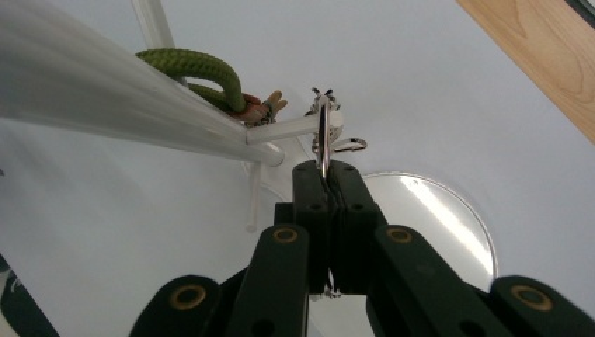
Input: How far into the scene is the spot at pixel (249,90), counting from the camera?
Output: 290 mm.
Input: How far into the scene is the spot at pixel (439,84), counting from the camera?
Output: 271 mm.
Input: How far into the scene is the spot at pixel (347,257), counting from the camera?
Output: 83 mm.
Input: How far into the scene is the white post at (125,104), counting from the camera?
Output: 65 mm.
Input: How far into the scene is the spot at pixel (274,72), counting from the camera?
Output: 287 mm.
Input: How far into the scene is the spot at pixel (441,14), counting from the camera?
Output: 271 mm.
